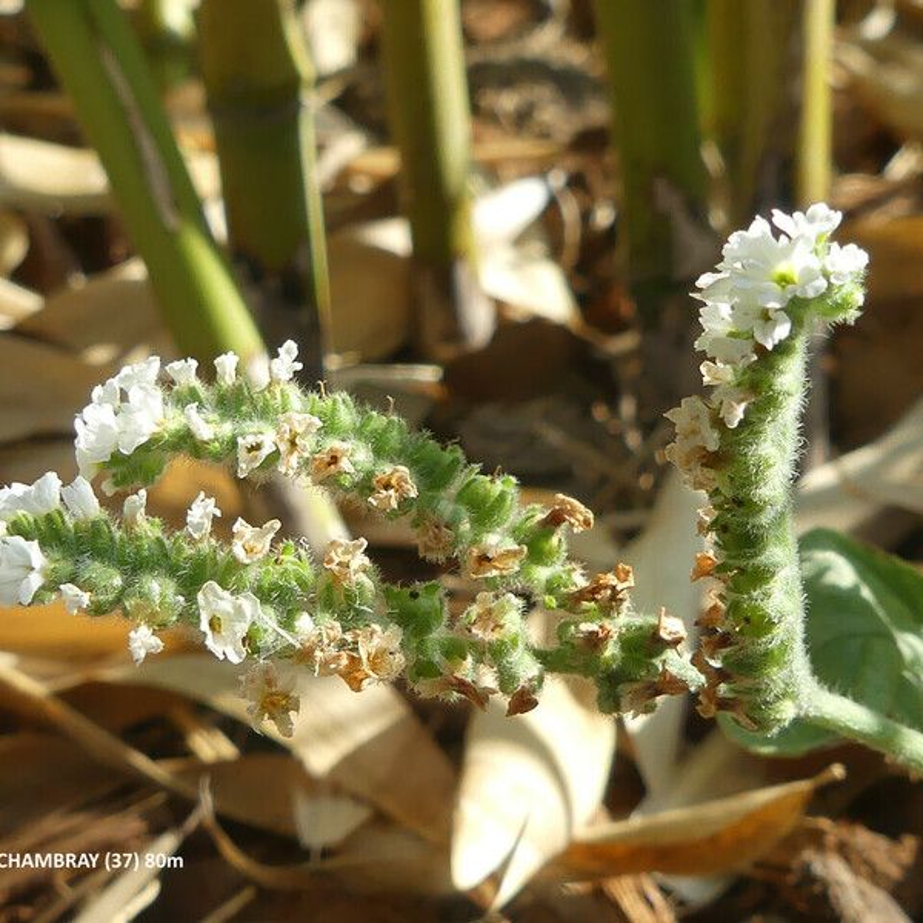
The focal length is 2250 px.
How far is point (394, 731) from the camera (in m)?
0.179
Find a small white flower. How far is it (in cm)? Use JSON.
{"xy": [226, 620], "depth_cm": 12.0}
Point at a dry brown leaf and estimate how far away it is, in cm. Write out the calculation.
Location: (334, 737)
Endpoints: (109, 673), (451, 789)
Apparent span = √((451 − 109)² + (789 − 673)²) = 361 px
Physical span ≈ 2.8 cm
Depth = focal length × physical span ÷ apparent span = 2250 × 2.8 ÷ 361 = 17.5 cm
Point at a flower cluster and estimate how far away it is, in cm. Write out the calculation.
Location: (759, 449)
Endpoints: (736, 717), (777, 214)
Apparent span = √((777 − 736)² + (717 − 214)²) = 505 px
Physical span ≈ 2.8 cm
Depth = focal length × physical span ÷ apparent span = 2250 × 2.8 ÷ 505 = 12.5 cm
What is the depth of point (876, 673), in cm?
15.8
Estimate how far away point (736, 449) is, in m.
0.123
